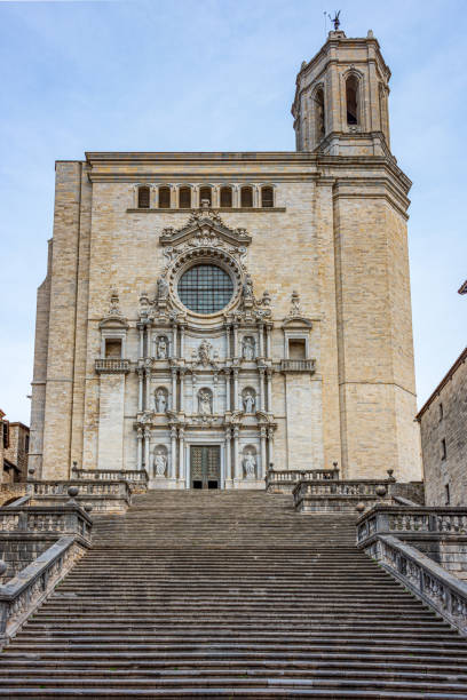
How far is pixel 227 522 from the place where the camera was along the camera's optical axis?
2100 cm

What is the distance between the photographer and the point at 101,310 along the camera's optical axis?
114ft

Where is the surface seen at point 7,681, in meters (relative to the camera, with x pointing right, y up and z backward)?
(-2.96, -4.34, -11.95)

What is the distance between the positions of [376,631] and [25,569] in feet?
18.7

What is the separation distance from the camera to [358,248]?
35750 millimetres

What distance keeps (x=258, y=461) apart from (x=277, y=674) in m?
20.9

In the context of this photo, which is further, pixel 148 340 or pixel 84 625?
pixel 148 340

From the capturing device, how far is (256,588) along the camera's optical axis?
50.9 feet

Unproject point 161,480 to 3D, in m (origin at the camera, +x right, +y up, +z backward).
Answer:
(-2.54, -4.66, -32.47)

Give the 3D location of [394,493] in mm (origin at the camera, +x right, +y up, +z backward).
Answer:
(5050, -4511, -28672)

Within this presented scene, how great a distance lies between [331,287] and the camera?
3544 cm

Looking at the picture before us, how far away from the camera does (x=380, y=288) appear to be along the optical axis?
35125 millimetres

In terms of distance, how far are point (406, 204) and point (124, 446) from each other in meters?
15.6

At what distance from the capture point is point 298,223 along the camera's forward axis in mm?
35969

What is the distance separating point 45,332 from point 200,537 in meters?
18.2

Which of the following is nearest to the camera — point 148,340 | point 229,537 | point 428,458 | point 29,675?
point 29,675

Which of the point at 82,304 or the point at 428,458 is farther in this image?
the point at 82,304

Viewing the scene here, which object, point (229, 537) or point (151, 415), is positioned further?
point (151, 415)

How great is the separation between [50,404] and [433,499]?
47.1 ft

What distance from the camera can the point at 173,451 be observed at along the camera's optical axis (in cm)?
3284

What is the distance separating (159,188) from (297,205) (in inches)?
219

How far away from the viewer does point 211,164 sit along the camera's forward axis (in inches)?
1449

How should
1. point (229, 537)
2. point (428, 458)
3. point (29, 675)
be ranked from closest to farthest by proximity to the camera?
1. point (29, 675)
2. point (229, 537)
3. point (428, 458)
